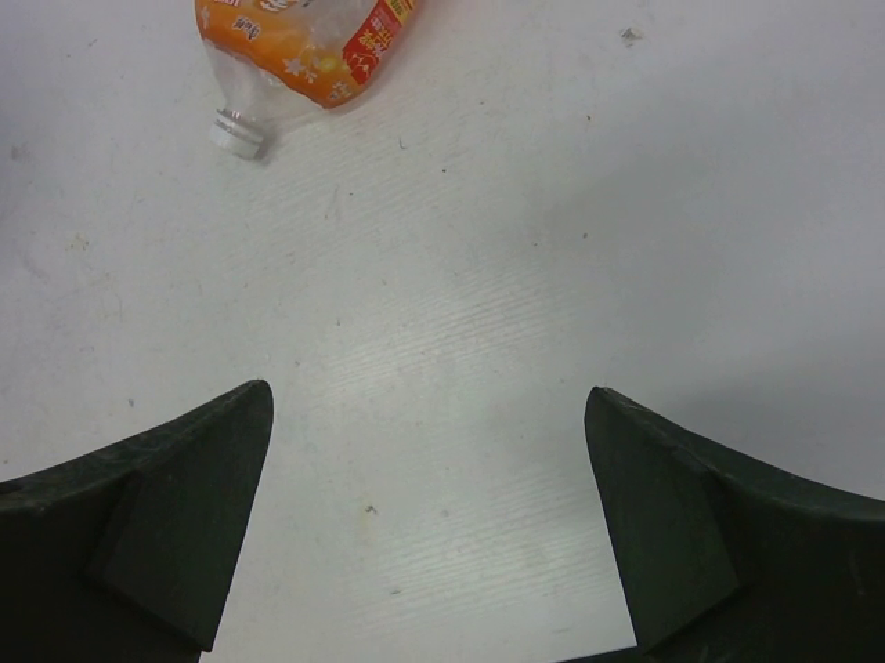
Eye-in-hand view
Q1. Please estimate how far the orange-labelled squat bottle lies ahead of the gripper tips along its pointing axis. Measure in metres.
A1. The orange-labelled squat bottle is 0.227m ahead.

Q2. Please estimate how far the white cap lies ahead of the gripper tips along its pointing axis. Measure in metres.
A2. The white cap is 0.222m ahead.

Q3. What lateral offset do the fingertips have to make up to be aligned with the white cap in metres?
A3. Should be 0.124m left.

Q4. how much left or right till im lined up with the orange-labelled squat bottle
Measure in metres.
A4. 0.062m left, approximately.

